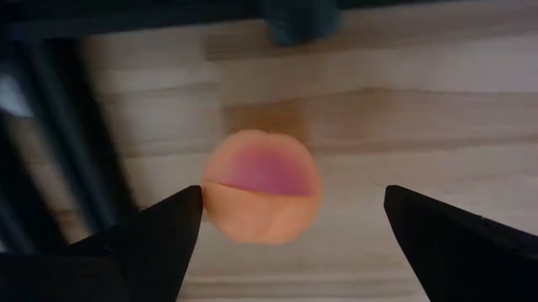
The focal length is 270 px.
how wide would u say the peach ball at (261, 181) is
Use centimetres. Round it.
Approximately 5 centimetres

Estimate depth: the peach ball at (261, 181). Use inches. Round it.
Approximately 4 inches

